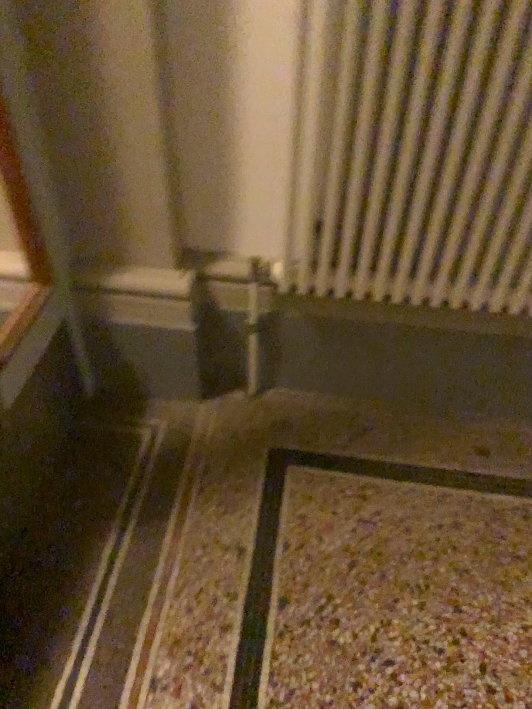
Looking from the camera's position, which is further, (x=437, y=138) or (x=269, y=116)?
(x=269, y=116)

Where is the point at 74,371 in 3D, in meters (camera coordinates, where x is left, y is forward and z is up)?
(0.52, 1.62, -0.07)

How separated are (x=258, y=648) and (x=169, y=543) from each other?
32 cm

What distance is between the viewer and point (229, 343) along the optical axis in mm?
1726

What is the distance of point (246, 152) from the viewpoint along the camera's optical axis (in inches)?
54.1

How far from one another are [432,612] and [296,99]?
1.16 metres

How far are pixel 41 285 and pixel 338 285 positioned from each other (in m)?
0.72

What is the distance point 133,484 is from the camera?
1539 millimetres

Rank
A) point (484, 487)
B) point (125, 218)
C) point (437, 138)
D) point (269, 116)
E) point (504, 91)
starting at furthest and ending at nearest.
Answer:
point (484, 487) > point (125, 218) > point (269, 116) > point (437, 138) > point (504, 91)

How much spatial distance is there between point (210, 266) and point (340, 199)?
1.32 feet

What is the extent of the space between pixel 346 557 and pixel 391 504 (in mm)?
194

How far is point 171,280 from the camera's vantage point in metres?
1.51

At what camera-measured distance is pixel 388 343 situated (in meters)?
1.65

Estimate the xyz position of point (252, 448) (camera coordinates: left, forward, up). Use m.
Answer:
(0.04, 1.64, -0.28)

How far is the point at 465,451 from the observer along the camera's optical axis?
65.4 inches

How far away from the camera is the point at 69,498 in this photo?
151 cm

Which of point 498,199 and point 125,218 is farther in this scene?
point 125,218

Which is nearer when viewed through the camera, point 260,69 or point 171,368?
point 260,69

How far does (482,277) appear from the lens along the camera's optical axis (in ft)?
4.56

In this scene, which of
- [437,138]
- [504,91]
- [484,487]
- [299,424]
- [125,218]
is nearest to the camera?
[504,91]

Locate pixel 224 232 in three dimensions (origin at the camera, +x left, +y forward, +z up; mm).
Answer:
(103, 1518, 291)

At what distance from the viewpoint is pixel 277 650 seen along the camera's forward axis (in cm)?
125

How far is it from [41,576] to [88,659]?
8.9 inches
